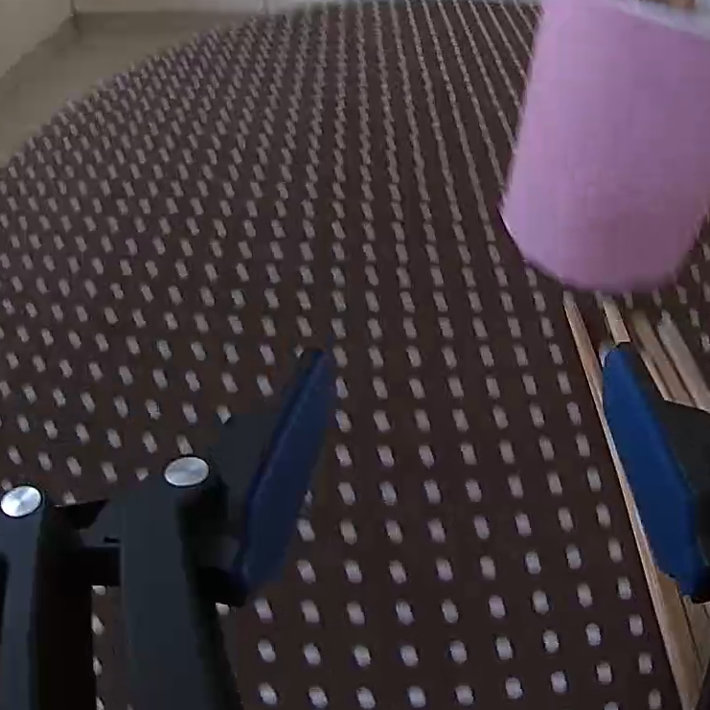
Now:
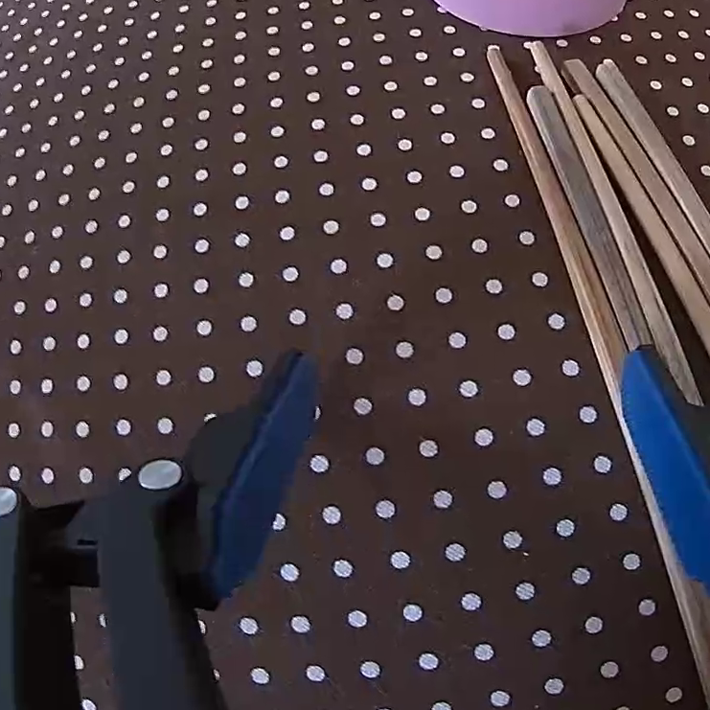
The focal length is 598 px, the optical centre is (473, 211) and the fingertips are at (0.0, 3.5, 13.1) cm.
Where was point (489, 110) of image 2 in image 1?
[564, 359]
